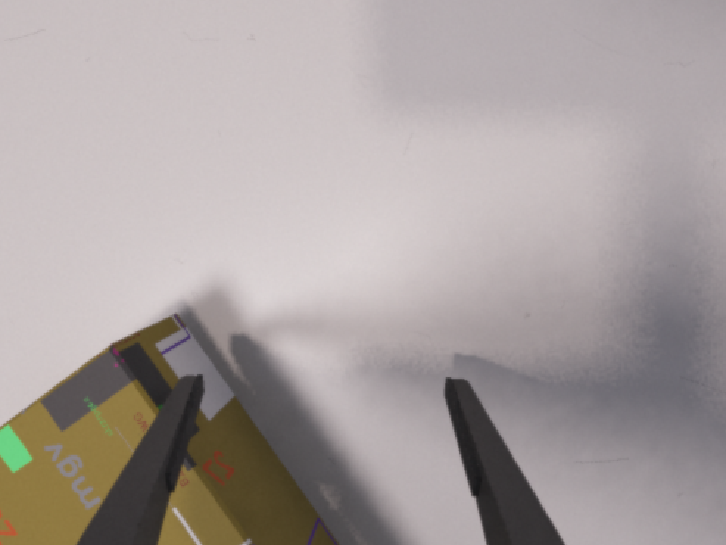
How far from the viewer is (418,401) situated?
0.458 feet

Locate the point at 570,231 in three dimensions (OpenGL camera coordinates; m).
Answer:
(0.044, 0.009, -0.130)

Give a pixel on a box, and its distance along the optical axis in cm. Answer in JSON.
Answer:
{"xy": [217, 517], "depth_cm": 11.6}

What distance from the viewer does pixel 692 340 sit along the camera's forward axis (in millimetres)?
130

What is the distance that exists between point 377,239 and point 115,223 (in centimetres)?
6.6

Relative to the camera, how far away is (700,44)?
122 mm

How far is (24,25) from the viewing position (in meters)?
0.140

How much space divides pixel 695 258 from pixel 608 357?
0.088 feet

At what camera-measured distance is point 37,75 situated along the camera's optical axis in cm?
14.1

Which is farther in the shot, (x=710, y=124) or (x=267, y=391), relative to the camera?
(x=267, y=391)

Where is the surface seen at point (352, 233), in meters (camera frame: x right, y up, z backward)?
(-0.002, 0.009, -0.136)

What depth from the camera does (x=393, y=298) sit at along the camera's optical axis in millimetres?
137

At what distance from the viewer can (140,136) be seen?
140mm

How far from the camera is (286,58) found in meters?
0.133

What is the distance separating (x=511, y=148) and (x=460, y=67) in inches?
0.80
